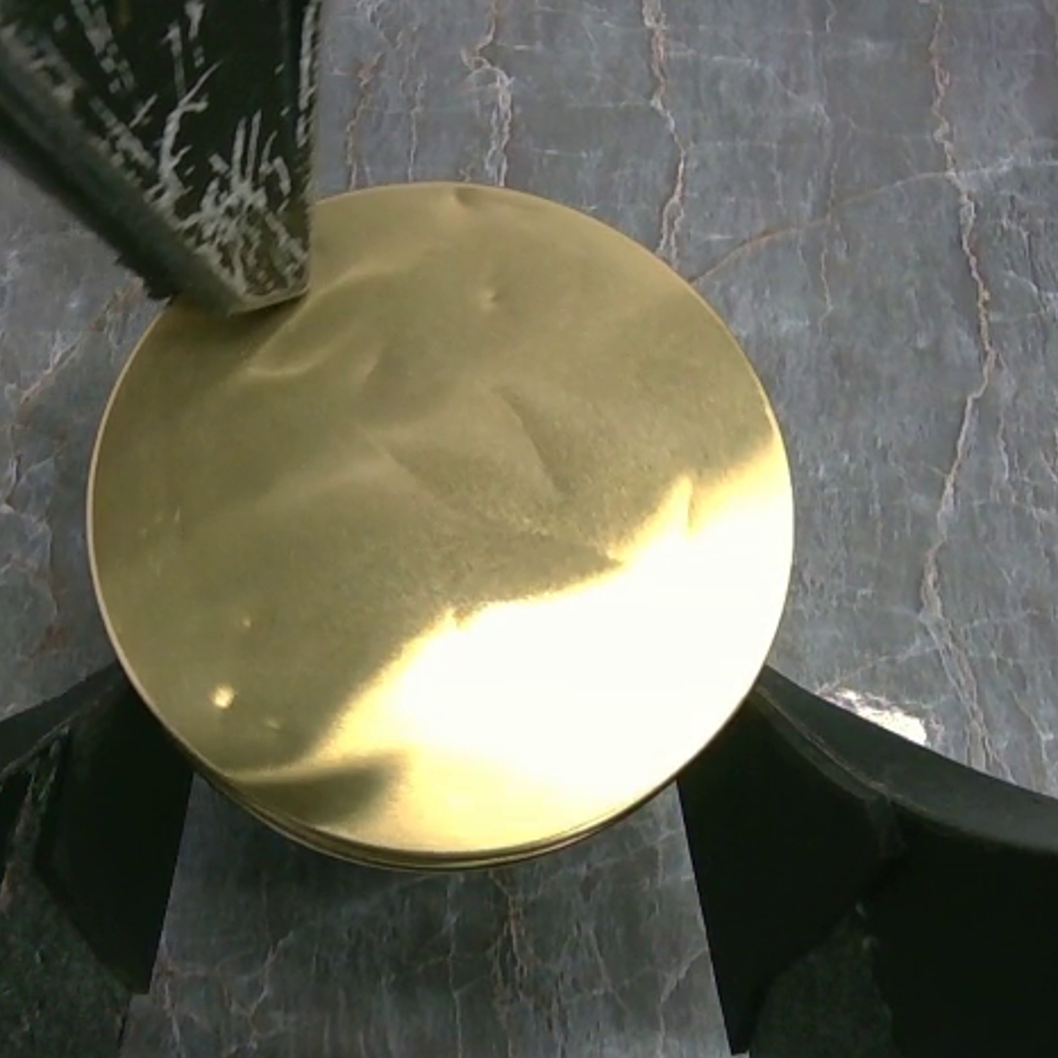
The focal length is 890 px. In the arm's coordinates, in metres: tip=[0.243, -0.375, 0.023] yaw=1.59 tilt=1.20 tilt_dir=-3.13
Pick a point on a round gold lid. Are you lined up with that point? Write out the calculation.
Round gold lid: pixel (441, 521)
Going straight down, the gripper lands at: (437, 645)
Error right in the picture: about -0.001 m
Error up in the picture: about 0.004 m
Picture right, in the arm's axes = (cos(yaw), sin(yaw)) = (cos(1.59), sin(1.59)) = (-0.019, 1.000)
Picture up, in the arm's axes = (-sin(yaw), cos(yaw)) = (-1.000, -0.019)
Move = error right * picture right + error up * picture up = -0.001 * (-0.019, 1.000) + 0.004 * (-1.000, -0.019) = (-0.004, -0.001) m
Target = tip + move = (0.243, -0.375) + (-0.004, -0.001) = (0.239, -0.376) m
Length of the move = sqrt((-0.004)^2 + (-0.001)^2) = 0.004 m
Lined up (within 0.02 m)? 0.004 < 0.02, so yes
